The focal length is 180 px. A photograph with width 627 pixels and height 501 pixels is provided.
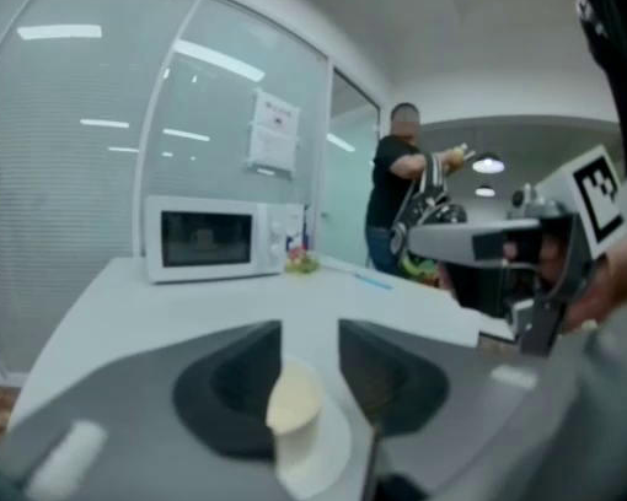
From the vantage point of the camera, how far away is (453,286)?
0.511 feet

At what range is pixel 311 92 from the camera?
106.6cm

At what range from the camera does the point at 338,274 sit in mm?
745

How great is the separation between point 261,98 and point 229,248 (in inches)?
36.57

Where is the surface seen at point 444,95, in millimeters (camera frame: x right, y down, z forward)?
(1408, -1594, 1324)

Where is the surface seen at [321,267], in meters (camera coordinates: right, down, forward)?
(0.036, 0.075, 0.830)

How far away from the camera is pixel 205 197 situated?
0.81 meters

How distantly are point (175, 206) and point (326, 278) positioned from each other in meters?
0.55

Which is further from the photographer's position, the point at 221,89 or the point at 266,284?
the point at 221,89

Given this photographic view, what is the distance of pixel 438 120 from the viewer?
1444 millimetres

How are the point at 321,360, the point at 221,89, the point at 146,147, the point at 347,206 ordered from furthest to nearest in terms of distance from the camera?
the point at 347,206
the point at 221,89
the point at 146,147
the point at 321,360

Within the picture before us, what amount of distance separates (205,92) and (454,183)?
6412 mm

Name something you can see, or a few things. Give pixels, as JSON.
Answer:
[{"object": "cup", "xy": [295, 394]}]

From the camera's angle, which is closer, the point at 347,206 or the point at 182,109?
the point at 182,109

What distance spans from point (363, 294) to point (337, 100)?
68.82 inches

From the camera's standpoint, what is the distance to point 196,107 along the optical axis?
65.0cm

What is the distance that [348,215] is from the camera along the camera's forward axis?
2111 mm

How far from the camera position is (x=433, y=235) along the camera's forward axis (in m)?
0.14
